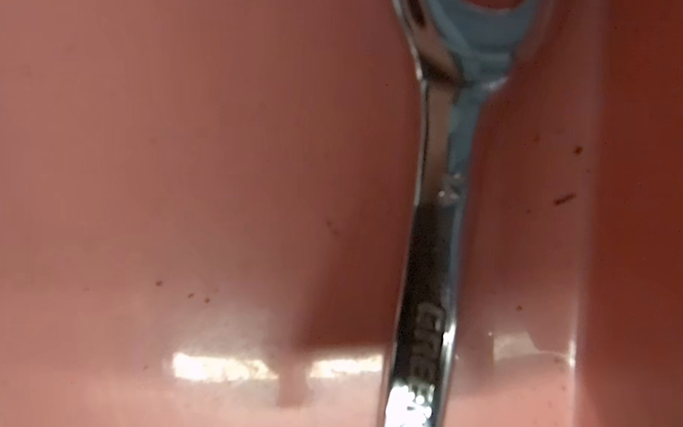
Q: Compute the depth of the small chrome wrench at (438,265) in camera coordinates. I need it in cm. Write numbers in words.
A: Ten centimetres.
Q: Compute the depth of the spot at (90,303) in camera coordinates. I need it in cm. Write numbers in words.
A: Eleven centimetres.
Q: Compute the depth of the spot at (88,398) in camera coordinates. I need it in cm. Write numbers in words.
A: Twelve centimetres.
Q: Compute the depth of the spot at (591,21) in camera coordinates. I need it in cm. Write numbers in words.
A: Nine centimetres.
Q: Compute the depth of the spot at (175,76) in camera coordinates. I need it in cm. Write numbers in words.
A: Nine centimetres.
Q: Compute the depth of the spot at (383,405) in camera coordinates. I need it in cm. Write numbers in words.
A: Eleven centimetres.
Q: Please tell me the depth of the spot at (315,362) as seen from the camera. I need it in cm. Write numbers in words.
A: Eleven centimetres.
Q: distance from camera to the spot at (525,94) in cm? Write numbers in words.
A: Nine centimetres.
